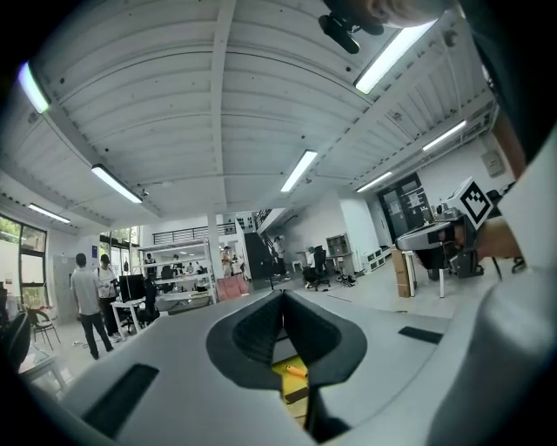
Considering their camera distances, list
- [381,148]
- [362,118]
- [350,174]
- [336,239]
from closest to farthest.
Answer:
[362,118]
[381,148]
[350,174]
[336,239]

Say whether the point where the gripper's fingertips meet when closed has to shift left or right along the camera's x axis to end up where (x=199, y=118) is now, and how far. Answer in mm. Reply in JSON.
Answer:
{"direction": "left", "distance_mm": 998}

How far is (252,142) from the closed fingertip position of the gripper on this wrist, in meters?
2.220

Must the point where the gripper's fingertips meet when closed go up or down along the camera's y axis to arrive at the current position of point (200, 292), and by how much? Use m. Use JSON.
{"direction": "down", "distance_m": 1.509}

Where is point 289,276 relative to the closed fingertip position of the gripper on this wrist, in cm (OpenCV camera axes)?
(28.0, 173.5, 422.3)

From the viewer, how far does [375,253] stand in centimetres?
357.9

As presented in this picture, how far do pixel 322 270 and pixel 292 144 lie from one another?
10.557ft

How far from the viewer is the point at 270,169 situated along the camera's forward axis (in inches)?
103.54

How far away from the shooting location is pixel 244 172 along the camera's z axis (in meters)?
2.545

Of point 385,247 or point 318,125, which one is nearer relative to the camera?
point 318,125

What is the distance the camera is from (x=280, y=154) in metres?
2.250

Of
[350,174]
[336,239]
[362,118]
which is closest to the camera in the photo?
[362,118]

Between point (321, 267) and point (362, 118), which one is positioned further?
point (321, 267)

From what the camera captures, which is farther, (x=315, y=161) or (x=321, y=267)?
(x=321, y=267)

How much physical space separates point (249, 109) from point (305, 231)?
4.730 metres

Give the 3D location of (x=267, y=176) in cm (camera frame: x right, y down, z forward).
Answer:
(-27.8, -100.4, 264.8)

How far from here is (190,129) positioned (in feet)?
4.211

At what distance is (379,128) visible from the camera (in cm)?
179.0

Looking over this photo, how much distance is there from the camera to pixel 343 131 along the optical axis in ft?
6.102

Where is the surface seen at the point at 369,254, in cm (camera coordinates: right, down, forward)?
(266.7, 91.7, 349.6)

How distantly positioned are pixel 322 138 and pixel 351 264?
3.543 meters

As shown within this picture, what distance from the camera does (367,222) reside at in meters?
4.160

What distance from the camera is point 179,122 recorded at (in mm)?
1132

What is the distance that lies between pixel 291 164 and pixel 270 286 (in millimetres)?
3416

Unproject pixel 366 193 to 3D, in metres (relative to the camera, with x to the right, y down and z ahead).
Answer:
(3.472, -1.243, 4.721)

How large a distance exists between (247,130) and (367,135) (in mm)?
2199

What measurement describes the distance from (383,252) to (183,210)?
6.621m
